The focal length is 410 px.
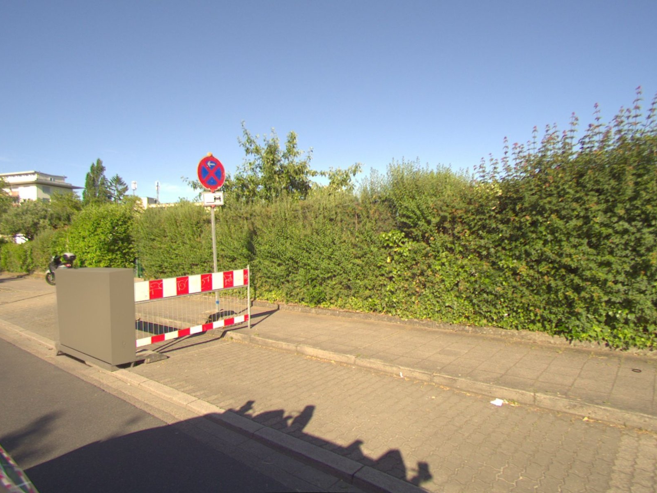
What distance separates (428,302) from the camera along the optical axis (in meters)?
6.68

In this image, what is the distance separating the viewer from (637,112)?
17.7ft

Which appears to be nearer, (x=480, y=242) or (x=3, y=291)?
(x=480, y=242)

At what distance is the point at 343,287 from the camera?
783 cm

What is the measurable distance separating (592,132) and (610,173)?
943 millimetres

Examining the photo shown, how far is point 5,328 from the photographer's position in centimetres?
786

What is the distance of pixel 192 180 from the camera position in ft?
36.3

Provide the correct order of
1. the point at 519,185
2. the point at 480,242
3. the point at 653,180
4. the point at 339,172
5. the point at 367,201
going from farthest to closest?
the point at 339,172 → the point at 367,201 → the point at 480,242 → the point at 519,185 → the point at 653,180

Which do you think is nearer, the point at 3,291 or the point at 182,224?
the point at 182,224

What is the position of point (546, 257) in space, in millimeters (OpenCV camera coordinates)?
(2910, 144, 5584)

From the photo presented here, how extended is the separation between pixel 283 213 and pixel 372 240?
7.45ft

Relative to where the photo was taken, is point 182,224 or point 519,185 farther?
point 182,224

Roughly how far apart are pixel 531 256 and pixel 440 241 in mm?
1366

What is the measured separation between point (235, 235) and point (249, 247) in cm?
68

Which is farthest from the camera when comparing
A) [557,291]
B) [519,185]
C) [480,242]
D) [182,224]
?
[182,224]

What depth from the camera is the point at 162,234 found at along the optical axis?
38.7 feet

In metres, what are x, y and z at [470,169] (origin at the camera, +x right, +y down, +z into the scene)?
(2.26, -1.19, 6.59)

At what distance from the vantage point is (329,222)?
791cm

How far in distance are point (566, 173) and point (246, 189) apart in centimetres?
812

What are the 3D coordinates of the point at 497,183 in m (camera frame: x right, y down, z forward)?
(2.47, -0.89, 6.07)

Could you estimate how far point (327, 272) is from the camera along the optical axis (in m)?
7.99

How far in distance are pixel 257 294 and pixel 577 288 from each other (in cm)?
632

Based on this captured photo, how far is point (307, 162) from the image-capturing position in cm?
1110
